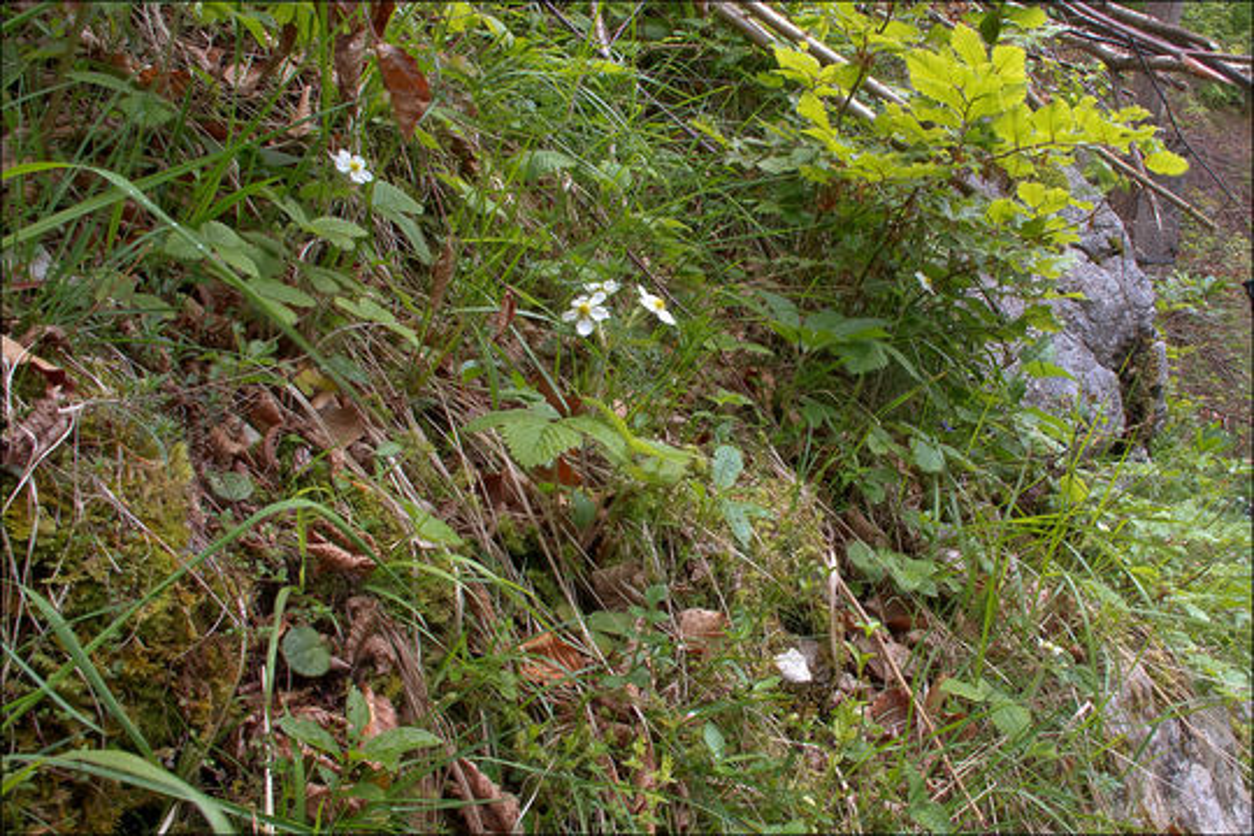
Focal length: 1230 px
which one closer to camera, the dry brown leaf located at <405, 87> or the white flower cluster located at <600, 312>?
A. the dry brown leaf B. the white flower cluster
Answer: A.
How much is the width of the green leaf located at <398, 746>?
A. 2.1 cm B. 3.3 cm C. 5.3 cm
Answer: A.
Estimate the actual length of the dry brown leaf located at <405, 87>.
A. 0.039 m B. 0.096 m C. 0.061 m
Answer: C.
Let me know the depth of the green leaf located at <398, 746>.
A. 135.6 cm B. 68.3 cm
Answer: B.
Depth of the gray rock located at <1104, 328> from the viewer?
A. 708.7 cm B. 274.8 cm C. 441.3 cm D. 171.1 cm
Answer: D.
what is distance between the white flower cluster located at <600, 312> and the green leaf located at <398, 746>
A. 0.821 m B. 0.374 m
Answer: B.
